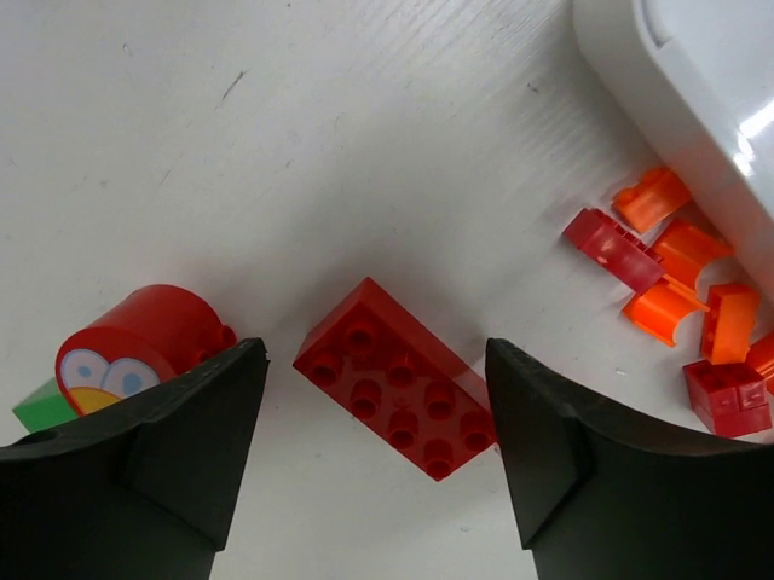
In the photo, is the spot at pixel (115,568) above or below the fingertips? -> The spot at pixel (115,568) appears below the fingertips in the photo.
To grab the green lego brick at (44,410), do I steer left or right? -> My answer: left.
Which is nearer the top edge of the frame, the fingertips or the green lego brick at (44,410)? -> The fingertips are nearer the top of the frame than the green lego brick at (44,410).
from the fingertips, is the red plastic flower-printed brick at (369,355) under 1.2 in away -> Yes.
